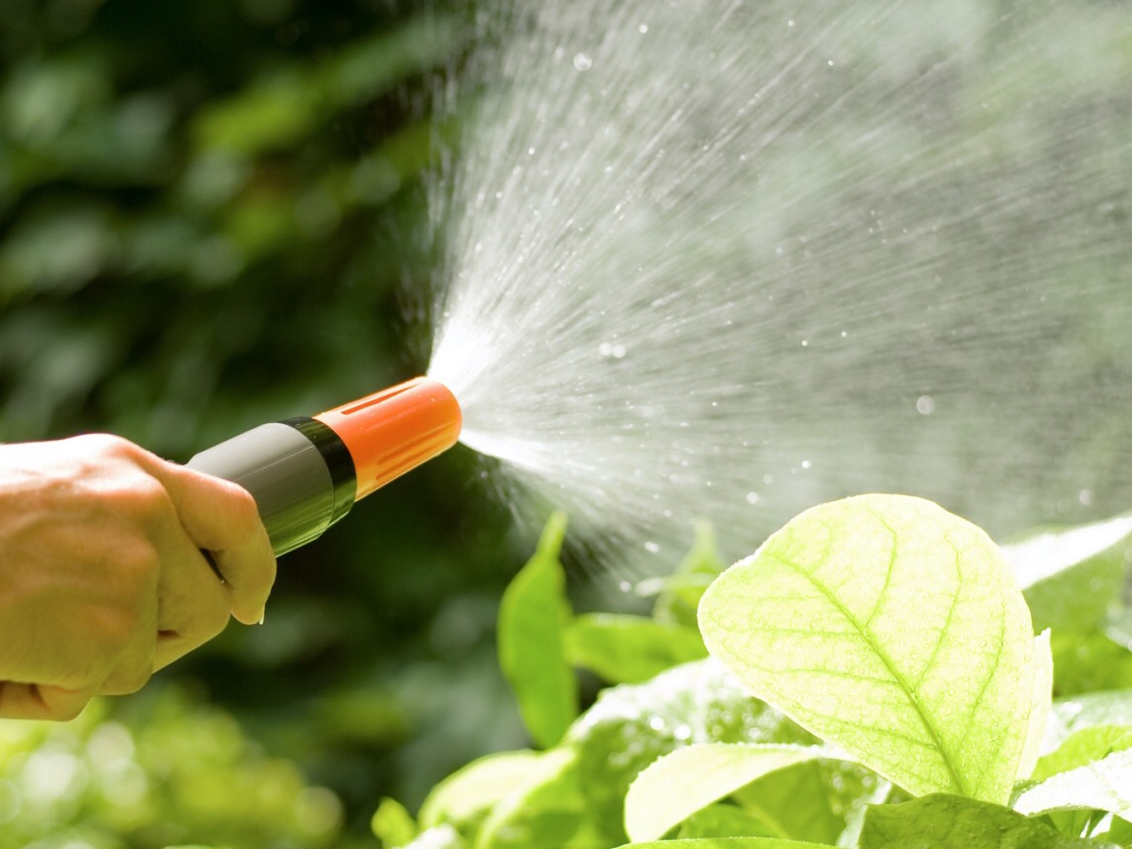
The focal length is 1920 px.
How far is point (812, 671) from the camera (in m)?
0.411
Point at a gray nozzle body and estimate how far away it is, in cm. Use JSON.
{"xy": [288, 477], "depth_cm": 50.4}
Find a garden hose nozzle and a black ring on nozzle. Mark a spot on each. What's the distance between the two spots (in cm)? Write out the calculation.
Garden hose nozzle: at (335, 455), depth ≈ 51.5 cm
Black ring on nozzle: at (331, 461), depth ≈ 51.3 cm
Gap in the image plane ≈ 0.2 cm
Depth gap = 51.5 − 51.3 = 0.2 cm
Total distance = √(gap in the image plane² + depth gap²) = √(0.2² + 0.2²) = 0.3 cm
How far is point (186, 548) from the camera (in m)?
0.474
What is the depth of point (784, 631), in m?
0.407
